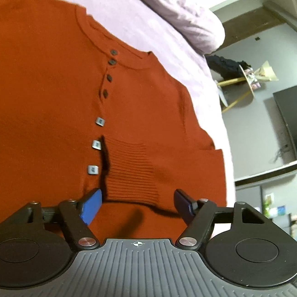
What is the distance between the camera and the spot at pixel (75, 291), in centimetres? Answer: about 3.3cm
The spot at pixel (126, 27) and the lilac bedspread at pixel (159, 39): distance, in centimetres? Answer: about 14.7cm
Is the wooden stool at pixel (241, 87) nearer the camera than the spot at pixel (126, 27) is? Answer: no
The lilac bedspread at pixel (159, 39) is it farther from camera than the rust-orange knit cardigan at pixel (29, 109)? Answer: yes
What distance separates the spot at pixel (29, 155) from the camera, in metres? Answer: about 0.111m
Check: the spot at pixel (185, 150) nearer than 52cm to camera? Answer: yes
